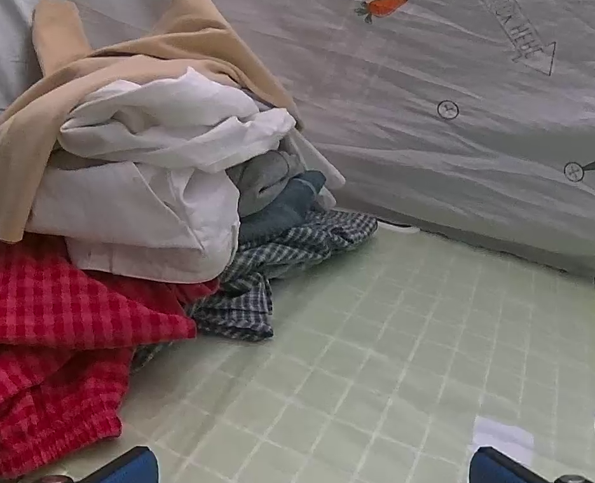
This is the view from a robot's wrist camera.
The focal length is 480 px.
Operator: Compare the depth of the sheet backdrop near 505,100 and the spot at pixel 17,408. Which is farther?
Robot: The sheet backdrop near 505,100
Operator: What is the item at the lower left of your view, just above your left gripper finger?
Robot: A red checked cloth or garment
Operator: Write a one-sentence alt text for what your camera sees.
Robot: A jumbled heap of clothes sits on a pale green gridded surface in front of a grey printed fabric backdrop.
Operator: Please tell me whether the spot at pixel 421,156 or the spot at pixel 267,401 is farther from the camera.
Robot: The spot at pixel 421,156
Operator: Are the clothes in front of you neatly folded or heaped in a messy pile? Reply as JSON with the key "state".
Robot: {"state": "heaped in a messy pile"}
